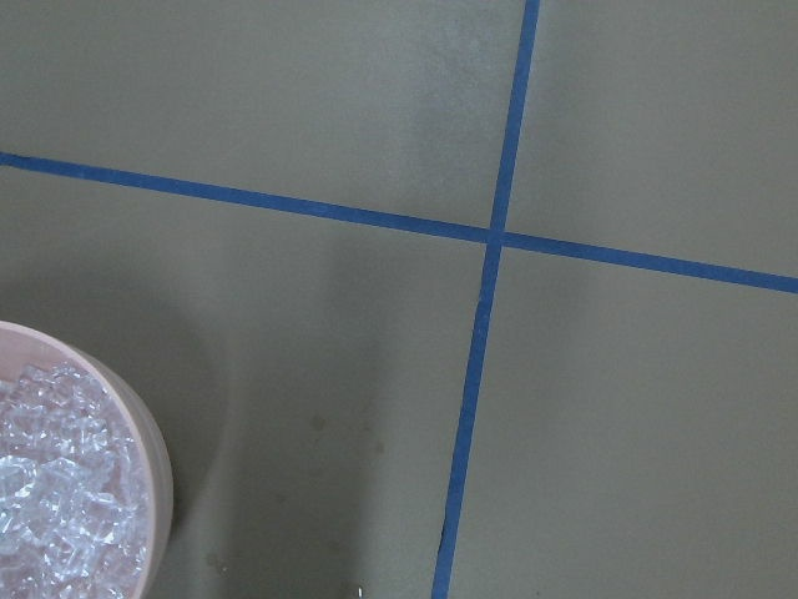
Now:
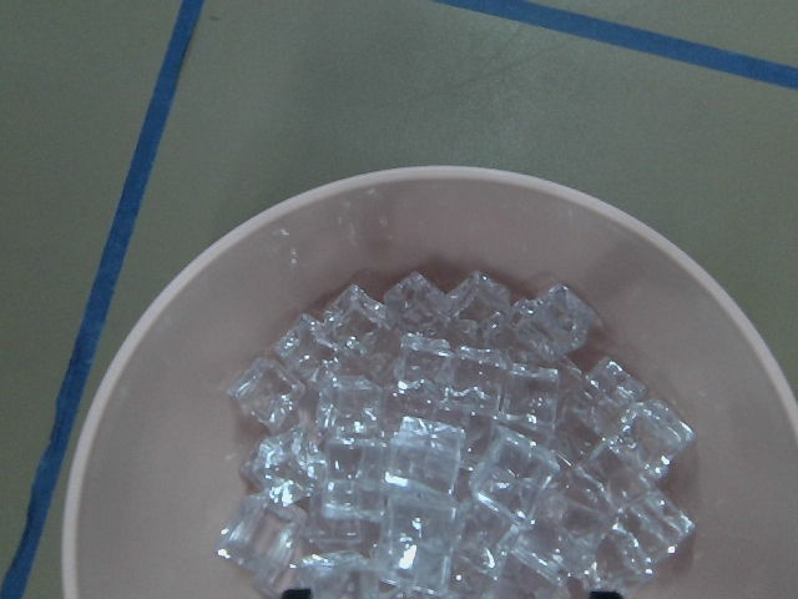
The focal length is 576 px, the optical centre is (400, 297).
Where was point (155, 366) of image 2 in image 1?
out of view
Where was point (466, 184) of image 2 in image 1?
out of view
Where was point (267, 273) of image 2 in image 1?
out of view
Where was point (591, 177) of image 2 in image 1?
[173, 286]
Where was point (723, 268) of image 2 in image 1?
[261, 340]
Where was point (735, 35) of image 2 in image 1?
[267, 183]
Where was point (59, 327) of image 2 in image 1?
out of view
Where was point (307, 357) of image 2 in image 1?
out of view
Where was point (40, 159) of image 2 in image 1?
out of view
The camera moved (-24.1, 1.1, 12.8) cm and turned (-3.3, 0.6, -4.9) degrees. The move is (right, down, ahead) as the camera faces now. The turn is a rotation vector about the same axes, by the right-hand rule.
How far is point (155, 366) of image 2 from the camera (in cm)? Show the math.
In image 1: out of view, so can't triangulate
Estimated depth ≈ 16.8 cm
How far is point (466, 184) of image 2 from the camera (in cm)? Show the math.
In image 1: out of view, so can't triangulate
Estimated depth ≈ 16.1 cm
